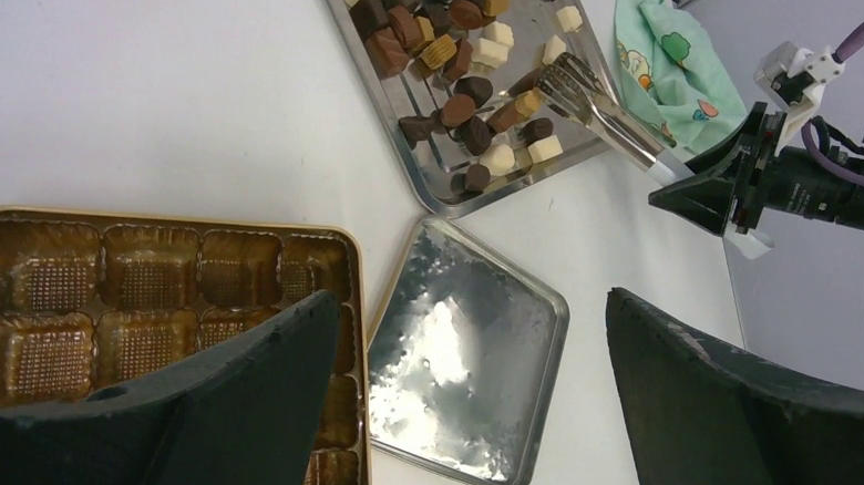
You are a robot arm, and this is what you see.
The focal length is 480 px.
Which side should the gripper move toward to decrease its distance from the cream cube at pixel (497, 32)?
right
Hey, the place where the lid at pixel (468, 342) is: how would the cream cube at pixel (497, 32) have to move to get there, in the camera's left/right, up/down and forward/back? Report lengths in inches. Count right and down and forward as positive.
(-1.1, +11.7, -3.3)
